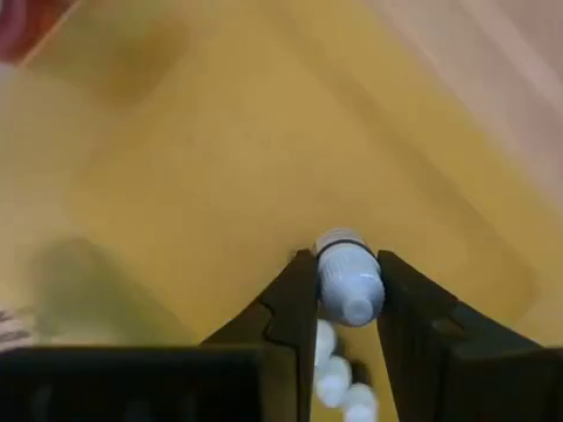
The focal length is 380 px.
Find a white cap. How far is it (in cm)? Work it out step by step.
Pixel: (333, 371)
Endpoints: (321, 401), (343, 358)
Size in pixels = sqrt((343 - 321)**2 + (401 - 358)**2) = 48 px
Physical size ~ 2.1 cm
Distance = focal length * physical size / size in pixels = 380 * 2.1 / 48 = 16.6 cm
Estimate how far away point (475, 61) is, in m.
0.197
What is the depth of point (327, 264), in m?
0.094
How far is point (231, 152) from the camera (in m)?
0.206
